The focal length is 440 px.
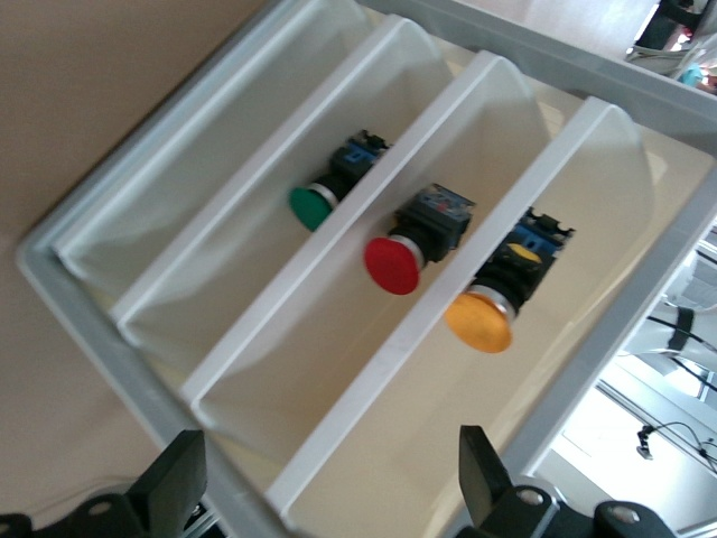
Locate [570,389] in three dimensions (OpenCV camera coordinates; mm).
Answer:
(80, 44, 166)

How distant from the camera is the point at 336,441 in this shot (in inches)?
7.33

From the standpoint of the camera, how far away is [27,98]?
8.82 inches

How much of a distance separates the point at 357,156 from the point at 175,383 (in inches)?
7.23

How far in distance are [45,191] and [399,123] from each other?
24.0 cm

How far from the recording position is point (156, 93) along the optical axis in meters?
0.27

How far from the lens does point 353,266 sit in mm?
270

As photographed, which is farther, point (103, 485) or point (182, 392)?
point (103, 485)

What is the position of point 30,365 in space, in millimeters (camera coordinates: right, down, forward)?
(-250, 69, 324)

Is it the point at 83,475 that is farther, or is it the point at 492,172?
the point at 83,475

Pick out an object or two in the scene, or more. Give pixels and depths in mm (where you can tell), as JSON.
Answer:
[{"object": "button", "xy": [490, 306], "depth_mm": 211}, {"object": "drawer", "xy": [471, 370]}]

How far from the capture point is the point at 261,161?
0.26 metres

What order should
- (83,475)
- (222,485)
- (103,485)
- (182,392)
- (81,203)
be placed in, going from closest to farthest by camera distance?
1. (222,485)
2. (182,392)
3. (81,203)
4. (83,475)
5. (103,485)

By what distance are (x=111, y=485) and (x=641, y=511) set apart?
57.1 cm

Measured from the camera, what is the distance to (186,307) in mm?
267

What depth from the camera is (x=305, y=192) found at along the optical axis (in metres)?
0.29

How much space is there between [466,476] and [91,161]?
27.5 cm

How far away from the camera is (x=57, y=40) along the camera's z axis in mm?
219
